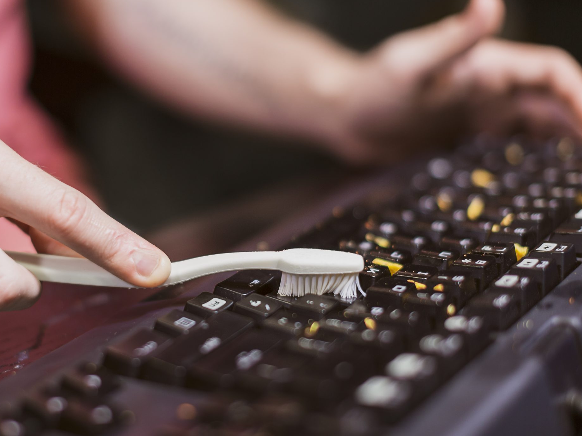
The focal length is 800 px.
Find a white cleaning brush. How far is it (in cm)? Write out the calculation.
Pixel: (286, 261)
Edge pixels: (7, 253), (359, 270)
Apparent span = sqrt((359 - 7)^2 + (270 - 253)^2) = 352 px
Actual span: about 12.5 cm
Distance = focal length * actual span / apparent span = 800 * 12.5 / 352 = 28.4 cm
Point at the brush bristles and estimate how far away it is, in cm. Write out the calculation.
Pixel: (319, 284)
Edge pixels: (279, 284), (357, 285)
Apparent span = sqrt((357 - 279)^2 + (285 - 284)^2) = 78 px
Actual span: about 2.7 cm
Distance = focal length * actual span / apparent span = 800 * 2.7 / 78 = 27.7 cm
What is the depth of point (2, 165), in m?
0.27
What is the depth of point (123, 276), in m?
0.28
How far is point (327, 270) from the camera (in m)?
0.28
